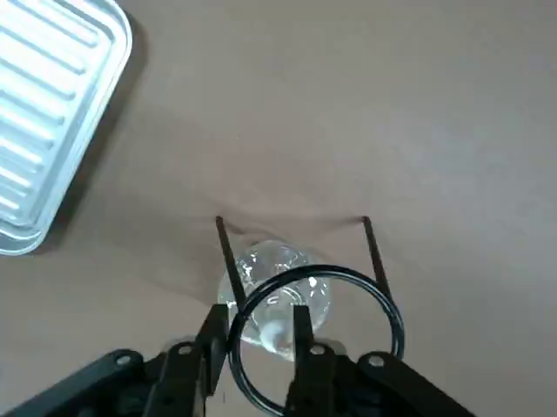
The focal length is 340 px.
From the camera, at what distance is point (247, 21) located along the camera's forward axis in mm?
236

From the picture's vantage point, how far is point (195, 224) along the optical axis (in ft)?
0.87

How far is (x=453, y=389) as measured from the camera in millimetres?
311

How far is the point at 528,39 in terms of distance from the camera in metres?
0.25

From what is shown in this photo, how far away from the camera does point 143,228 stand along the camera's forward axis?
0.26 meters

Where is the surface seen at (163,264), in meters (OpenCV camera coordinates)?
(-0.093, 0.041, 0.270)

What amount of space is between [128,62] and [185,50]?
4.1 cm

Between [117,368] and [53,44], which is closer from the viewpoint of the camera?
[117,368]

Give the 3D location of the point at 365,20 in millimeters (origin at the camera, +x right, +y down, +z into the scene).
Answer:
(61, -139, 240)

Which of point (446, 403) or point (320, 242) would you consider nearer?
point (446, 403)

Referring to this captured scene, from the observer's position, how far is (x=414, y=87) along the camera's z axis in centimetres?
25.2

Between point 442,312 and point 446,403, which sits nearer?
point 446,403

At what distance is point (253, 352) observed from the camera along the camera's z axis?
11.43 inches

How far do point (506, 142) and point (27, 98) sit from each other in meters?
0.36

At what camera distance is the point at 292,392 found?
82mm

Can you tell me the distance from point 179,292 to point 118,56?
181 millimetres

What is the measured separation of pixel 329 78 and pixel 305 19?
0.143ft

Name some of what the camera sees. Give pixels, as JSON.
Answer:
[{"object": "lamp", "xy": [274, 296]}, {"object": "tripod", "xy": [315, 334]}]
